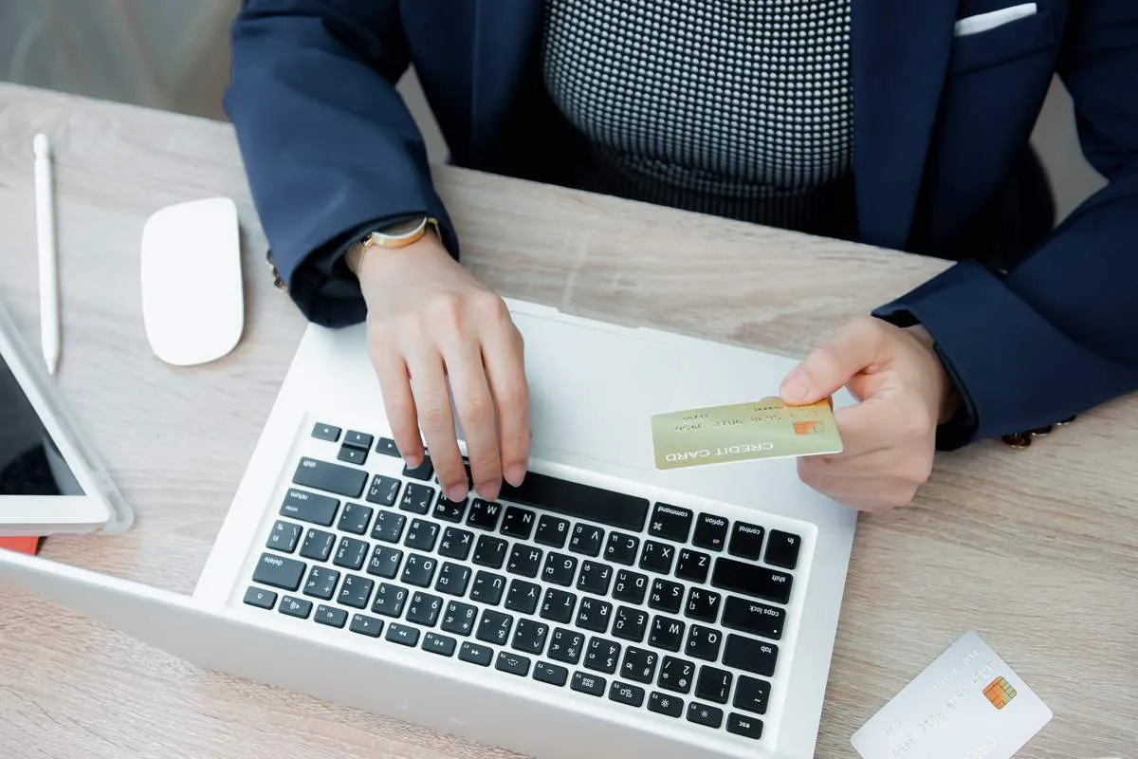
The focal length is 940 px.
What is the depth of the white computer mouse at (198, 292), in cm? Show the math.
Edges: (187, 201), (200, 364)
Physical size across the view ≈ 12.4 cm
Size in pixels = √((200 - 187)² + (364 - 201)²) = 164 px
Distance = focal length · physical size / size in pixels = 940 · 12.4 / 164 = 71.1 cm
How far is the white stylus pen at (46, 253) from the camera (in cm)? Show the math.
Edges: (43, 132), (52, 374)
Physical size across the view ≈ 18.7 cm
Size in pixels = √((52 - 43)² + (374 - 132)²) = 242 px
Distance = focal length · physical size / size in pixels = 940 · 18.7 / 242 = 72.6 cm
